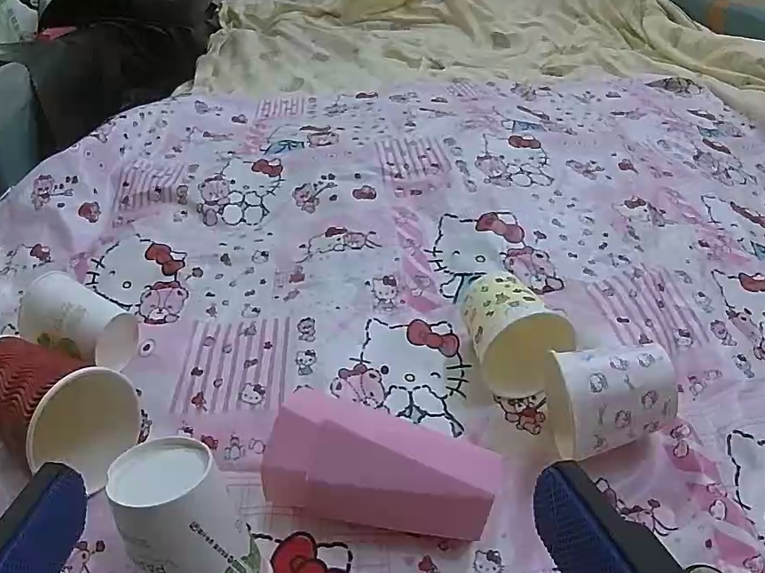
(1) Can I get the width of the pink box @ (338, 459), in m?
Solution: 0.059 m
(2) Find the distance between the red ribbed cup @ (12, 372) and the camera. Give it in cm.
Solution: 30.9 cm
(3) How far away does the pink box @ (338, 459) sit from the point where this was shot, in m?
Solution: 0.267 m
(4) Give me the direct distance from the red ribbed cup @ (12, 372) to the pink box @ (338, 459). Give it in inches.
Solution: 8.2 in
